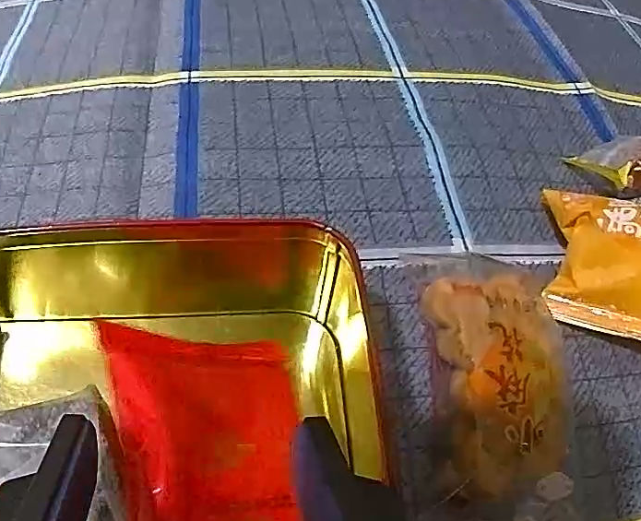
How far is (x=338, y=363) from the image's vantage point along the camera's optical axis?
5.98 inches

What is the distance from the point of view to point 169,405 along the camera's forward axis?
0.125 m

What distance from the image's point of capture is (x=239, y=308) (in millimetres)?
173

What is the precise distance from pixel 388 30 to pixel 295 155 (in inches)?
4.65

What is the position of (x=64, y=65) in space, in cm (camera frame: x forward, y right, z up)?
(25.9, -12.7, 10.3)

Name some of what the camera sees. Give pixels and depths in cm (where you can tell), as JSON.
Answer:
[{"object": "gold tin", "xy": [53, 260], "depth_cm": 14.5}, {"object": "orange packet", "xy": [625, 260], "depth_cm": 18.2}, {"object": "red snack packet", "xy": [219, 518], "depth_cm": 11.6}, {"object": "clear cookie bag", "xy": [496, 398]}, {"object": "small yellow-wrapped snack", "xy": [630, 168], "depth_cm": 22.0}]

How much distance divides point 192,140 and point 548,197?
14.8cm

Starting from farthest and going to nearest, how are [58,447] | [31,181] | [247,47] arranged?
[247,47] > [31,181] > [58,447]

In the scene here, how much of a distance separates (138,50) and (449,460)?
0.239 metres

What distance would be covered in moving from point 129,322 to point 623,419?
0.173 metres

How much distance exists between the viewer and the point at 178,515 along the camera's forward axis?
0.361ft

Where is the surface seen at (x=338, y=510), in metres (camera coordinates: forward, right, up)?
(0.084, 0.004, -0.039)

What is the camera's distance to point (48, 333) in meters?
0.166

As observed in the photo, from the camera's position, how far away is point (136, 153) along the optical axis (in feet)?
0.732

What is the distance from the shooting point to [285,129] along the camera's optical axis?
239 mm

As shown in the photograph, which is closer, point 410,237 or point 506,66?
point 410,237

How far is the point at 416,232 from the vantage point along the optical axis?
212 mm
